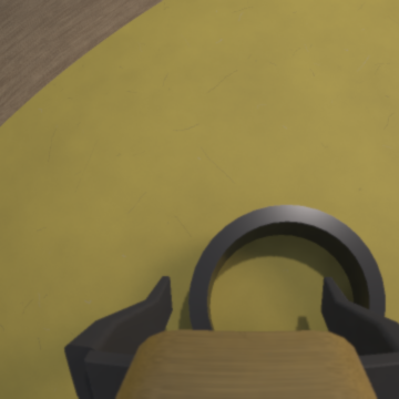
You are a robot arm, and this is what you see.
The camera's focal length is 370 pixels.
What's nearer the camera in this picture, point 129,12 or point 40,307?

Point 40,307

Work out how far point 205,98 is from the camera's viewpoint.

23.2 centimeters

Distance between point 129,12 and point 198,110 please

159.0 centimeters

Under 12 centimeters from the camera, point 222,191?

No

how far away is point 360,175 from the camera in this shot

20.4 centimeters

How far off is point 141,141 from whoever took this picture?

22.3 centimeters

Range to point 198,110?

22.9 centimeters

